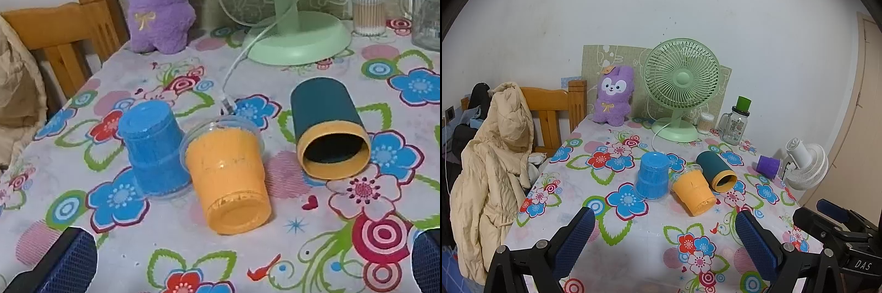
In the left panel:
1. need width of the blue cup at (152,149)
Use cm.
5.5 centimeters
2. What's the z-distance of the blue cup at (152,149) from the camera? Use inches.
13.2 inches
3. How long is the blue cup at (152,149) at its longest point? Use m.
0.091 meters
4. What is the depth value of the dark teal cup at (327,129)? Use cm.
32.2 centimeters
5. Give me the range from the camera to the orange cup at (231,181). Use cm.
29.3 centimeters
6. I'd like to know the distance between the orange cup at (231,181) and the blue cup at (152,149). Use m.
0.089 meters
